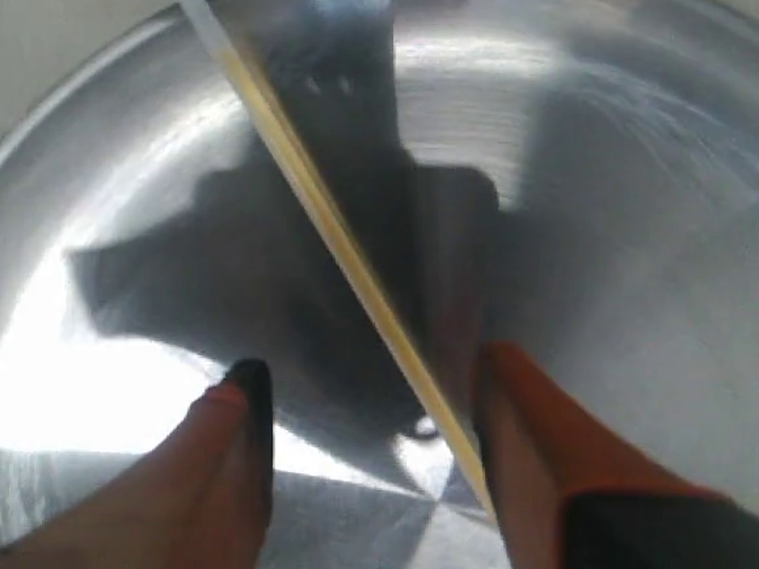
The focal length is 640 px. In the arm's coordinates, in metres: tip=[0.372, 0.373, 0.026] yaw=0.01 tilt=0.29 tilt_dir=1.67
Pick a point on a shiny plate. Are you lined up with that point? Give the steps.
Shiny plate: at (608, 137)
Where the gripper would land: (378, 359)
Gap right in the picture: about 0.053 m
Gap up in the picture: about 0.054 m
Picture right, in the arm's axes = (cos(yaw), sin(yaw)) = (cos(0.01), sin(0.01)) = (1.000, 0.010)
Picture up, in the arm's axes = (-sin(yaw), cos(yaw)) = (-0.010, 1.000)
Move = gap right * picture right + gap up * picture up = 0.053 * (1.000, 0.010) + 0.054 * (-0.010, 1.000) = (0.052, 0.055) m
New position = tip + move = (0.372, 0.373) + (0.052, 0.055) = (0.424, 0.428) m
Distance to move = sqrt(0.052^2 + 0.055^2) = 0.076 m
Lined up (within 0.02 m)? 0.076 >= 0.02, so no
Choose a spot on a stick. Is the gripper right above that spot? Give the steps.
Stick: at (308, 190)
Where the gripper would land: (378, 359)
Gap right in the picture: about -0.018 m
Gap up in the picture: about 0.040 m
Picture right, in the arm's axes = (cos(yaw), sin(yaw)) = (cos(0.01), sin(0.01)) = (1.000, 0.010)
Picture up, in the arm's axes = (-sin(yaw), cos(yaw)) = (-0.010, 1.000)
Move = gap right * picture right + gap up * picture up = -0.018 * (1.000, 0.010) + 0.040 * (-0.010, 1.000) = (-0.018, 0.040) m
New position = tip + move = (0.372, 0.373) + (-0.018, 0.040) = (0.354, 0.413) m
Distance to move = sqrt((-0.018)^2 + 0.040^2) = 0.044 m
Lined up (within 0.02 m)? 0.044 >= 0.02, so no
